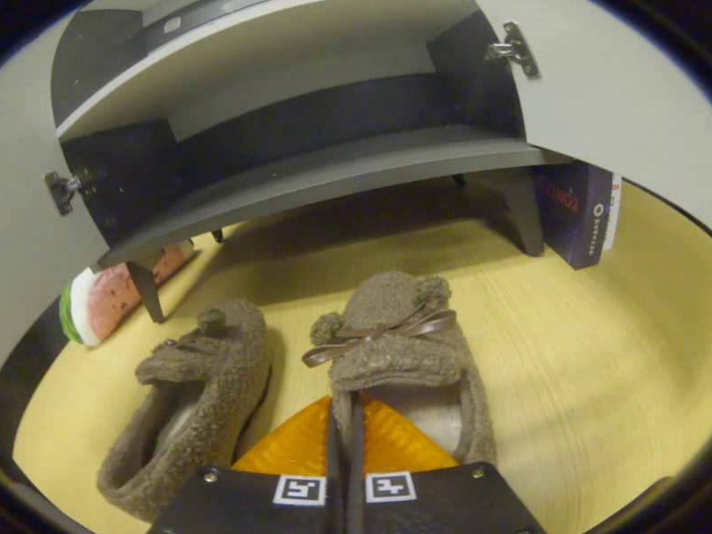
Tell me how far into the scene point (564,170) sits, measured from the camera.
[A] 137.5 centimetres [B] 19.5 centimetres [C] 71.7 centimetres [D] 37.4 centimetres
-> B
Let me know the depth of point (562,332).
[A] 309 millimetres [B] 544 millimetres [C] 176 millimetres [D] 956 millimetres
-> C
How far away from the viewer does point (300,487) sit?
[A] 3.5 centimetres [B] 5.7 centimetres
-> B
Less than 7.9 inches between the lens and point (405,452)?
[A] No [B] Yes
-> B
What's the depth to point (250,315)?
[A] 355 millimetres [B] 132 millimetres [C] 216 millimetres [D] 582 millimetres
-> C
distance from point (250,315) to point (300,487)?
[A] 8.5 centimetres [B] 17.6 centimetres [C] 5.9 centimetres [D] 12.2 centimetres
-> B
